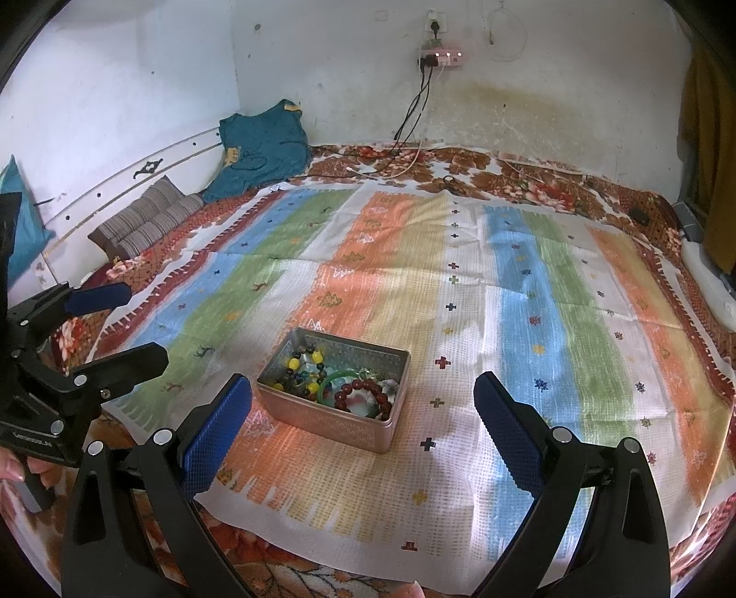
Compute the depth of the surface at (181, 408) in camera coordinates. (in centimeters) It's roughly 28.2 centimeters from the lens.
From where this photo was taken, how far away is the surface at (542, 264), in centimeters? The depth is 49.3 centimeters.
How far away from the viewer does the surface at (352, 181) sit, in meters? Maybe 0.859 meters.
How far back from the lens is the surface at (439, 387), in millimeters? 314 millimeters or so.
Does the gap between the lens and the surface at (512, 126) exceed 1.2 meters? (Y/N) N
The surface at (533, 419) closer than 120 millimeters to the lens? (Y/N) Y
